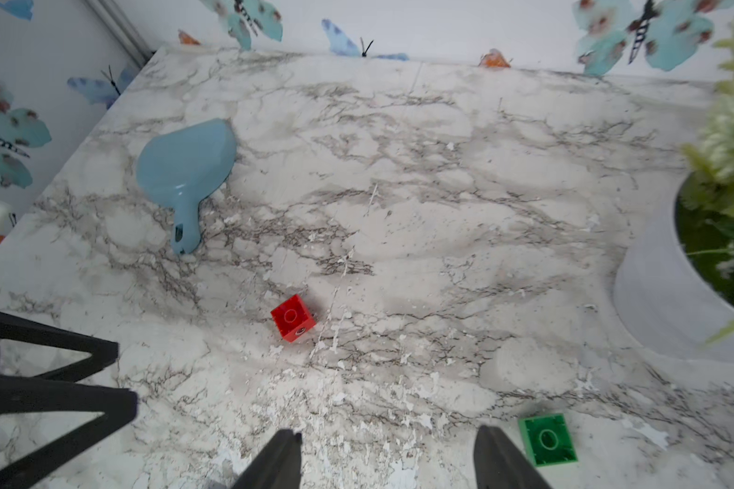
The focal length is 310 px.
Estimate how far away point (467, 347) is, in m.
0.30
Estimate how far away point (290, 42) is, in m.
0.52
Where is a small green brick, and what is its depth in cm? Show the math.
Position in the image: (543, 430)
Endpoints: (524, 443), (570, 437)
Size in the image = √((570 - 524)² + (443 - 437)²) = 46 px
Actual size ≈ 3.7 cm
Depth = focal length × actual size / size in the image = 310 × 3.7 / 46 = 24.9 cm
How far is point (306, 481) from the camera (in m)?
0.27
